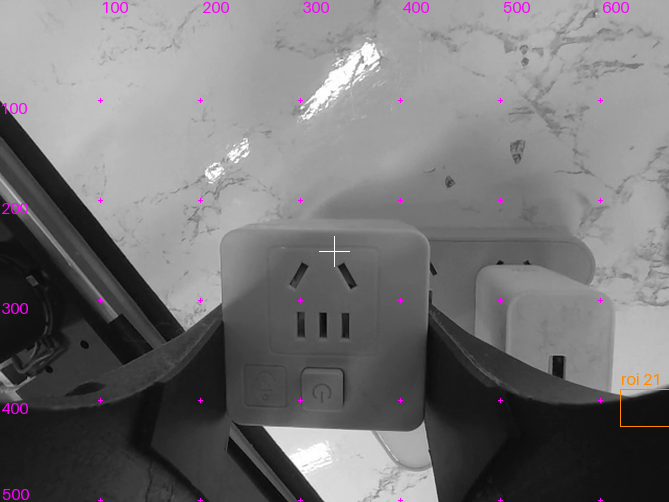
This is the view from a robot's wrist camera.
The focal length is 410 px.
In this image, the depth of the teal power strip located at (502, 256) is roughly 177 millimetres.
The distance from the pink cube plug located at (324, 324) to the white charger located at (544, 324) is 68 millimetres.
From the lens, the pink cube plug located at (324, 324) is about 117 millimetres away.
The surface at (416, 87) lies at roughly 190 millimetres from the camera.
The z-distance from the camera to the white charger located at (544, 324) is 125 millimetres.
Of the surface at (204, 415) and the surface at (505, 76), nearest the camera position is the surface at (204, 415).
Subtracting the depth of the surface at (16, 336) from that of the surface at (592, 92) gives -55 millimetres.
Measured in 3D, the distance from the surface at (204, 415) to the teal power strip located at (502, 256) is 136 millimetres.
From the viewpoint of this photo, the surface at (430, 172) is 202 millimetres away.
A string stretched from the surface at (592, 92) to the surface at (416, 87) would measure 76 millimetres.
